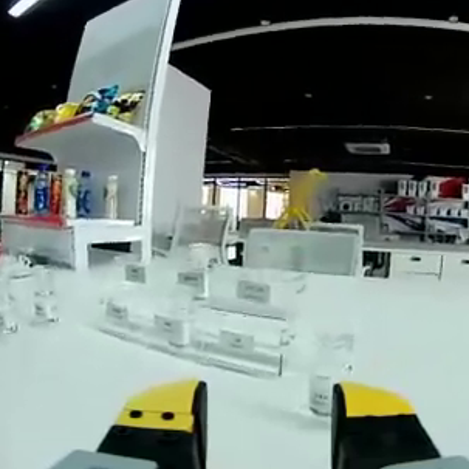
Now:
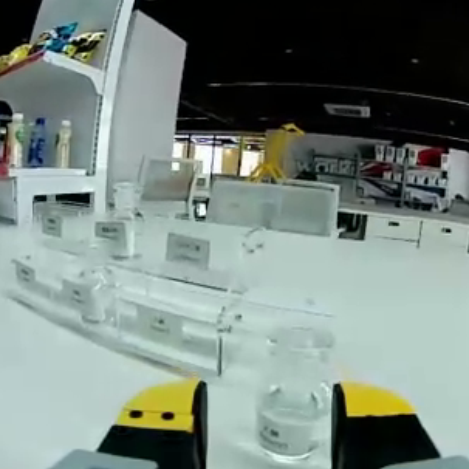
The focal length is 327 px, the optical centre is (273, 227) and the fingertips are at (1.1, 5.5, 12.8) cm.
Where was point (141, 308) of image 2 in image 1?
[222, 334]
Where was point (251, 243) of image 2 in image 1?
[298, 285]
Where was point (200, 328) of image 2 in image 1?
[267, 346]
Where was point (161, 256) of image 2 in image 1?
[232, 296]
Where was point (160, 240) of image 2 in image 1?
[230, 285]
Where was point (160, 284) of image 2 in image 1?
[234, 316]
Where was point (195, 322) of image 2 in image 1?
[264, 342]
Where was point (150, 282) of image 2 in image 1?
[226, 316]
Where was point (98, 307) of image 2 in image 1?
[184, 335]
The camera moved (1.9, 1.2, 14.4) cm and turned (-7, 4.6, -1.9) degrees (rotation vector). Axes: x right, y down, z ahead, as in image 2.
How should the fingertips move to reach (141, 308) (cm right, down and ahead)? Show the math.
Match in image 1: (222, 334)
Lens distortion: too large to triangulate
Depth by eye ≈ 28.3 cm
Right of the camera ≈ -12.4 cm
Down from the camera ≈ 7.6 cm
Offset = (right, down, depth) − fingertips = (-12.4, 7.6, 28.3) − (1.1, 5.5, 12.8) = (-13.5, 2.1, 15.5) cm
Would the fingertips close on that exact spot? no
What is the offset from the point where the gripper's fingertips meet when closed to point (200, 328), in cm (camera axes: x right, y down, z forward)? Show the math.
Match in image 1: (267, 346)
Lens distortion: too large to triangulate
Depth by eye ≈ 28.0 cm
Right of the camera ≈ -6.6 cm
Down from the camera ≈ 9.1 cm
Offset = (right, down, depth) − fingertips = (-6.6, 9.1, 28.0) − (1.1, 5.5, 12.8) = (-7.7, 3.6, 15.2) cm
Would the fingertips close on that exact spot? no
